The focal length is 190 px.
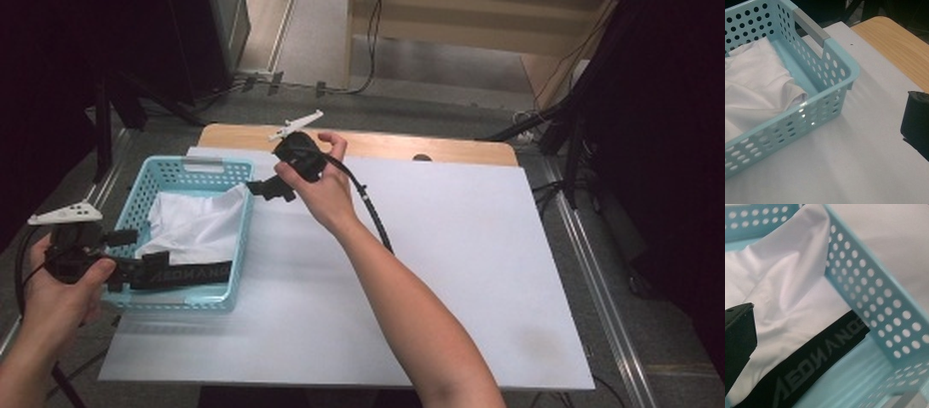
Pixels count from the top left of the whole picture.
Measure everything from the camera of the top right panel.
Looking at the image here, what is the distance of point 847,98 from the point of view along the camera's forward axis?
0.27m

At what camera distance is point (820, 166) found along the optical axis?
8.65 inches

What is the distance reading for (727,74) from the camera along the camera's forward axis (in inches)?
10.88

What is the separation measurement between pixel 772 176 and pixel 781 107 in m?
0.09

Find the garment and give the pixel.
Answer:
(754, 85)

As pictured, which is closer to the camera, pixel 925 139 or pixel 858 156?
pixel 925 139

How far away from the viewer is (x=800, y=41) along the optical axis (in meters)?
0.27

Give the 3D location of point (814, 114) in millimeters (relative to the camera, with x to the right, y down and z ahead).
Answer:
(-14, 14, 204)

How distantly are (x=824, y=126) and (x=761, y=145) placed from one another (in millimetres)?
91

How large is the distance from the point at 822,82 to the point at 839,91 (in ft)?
0.23

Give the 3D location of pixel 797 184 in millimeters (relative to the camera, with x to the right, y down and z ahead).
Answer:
(-34, 94, 207)

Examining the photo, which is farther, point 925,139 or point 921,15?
point 921,15

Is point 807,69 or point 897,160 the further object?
point 807,69

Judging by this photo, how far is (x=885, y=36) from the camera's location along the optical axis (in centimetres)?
37.9

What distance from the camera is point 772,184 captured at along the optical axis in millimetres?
205

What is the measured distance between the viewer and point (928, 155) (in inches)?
3.35

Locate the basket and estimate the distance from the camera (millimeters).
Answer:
(821,64), 246 millimeters

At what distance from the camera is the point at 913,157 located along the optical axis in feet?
0.76

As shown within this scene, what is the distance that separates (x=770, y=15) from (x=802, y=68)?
104 mm
